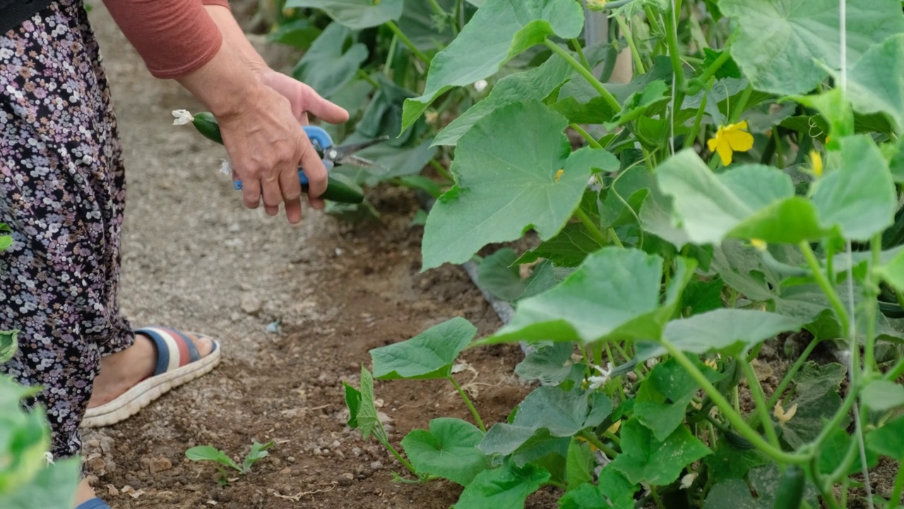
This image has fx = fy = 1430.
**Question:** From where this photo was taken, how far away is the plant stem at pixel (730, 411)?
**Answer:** ~949 millimetres

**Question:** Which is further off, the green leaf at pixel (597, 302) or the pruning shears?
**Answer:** the pruning shears

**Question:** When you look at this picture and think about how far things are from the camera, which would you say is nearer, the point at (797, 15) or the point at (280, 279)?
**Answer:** the point at (797, 15)

